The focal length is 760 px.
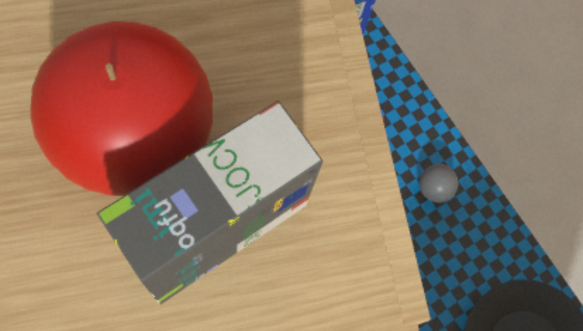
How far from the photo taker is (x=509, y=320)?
0.81 m

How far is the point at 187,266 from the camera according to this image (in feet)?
1.01

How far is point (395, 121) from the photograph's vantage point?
87.1 centimetres

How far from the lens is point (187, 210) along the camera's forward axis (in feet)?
0.93

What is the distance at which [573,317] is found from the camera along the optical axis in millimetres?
808

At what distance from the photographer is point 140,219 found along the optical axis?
0.28m

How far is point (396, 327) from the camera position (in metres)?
0.35
